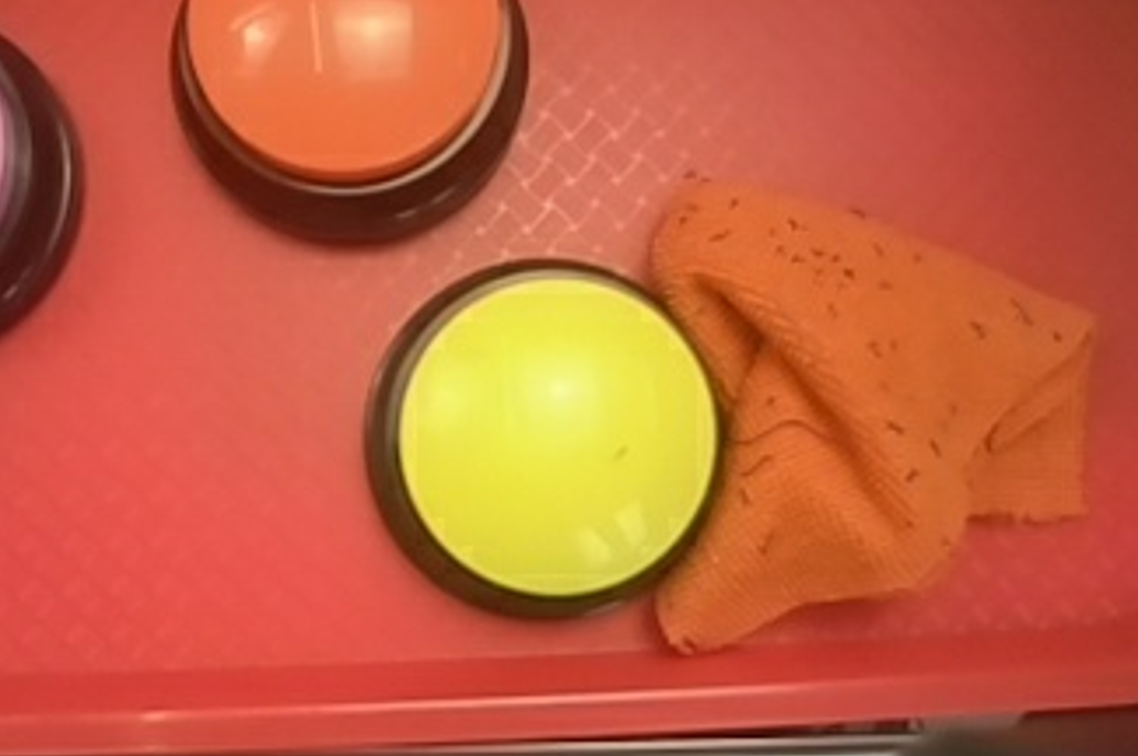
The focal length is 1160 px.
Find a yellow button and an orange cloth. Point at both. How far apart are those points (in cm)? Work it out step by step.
Yellow button: pixel (554, 439), depth ~ 25.7 cm
Orange cloth: pixel (870, 400), depth ~ 25.2 cm
Difference across the image ~ 6.9 cm
Depth difference = 25.7 - 25.2 = 0.5 cm
Distance = sqrt(difference across the image**2 + depth difference**2) = sqrt(6.9**2 + 0.5**2) = 6.9 cm
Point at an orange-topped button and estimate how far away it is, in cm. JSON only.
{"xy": [351, 22], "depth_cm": 25.9}
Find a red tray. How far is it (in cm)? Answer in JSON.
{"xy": [1027, 71], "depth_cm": 29.4}
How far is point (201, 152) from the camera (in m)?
0.281
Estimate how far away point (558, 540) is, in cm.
26.0
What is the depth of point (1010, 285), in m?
0.275
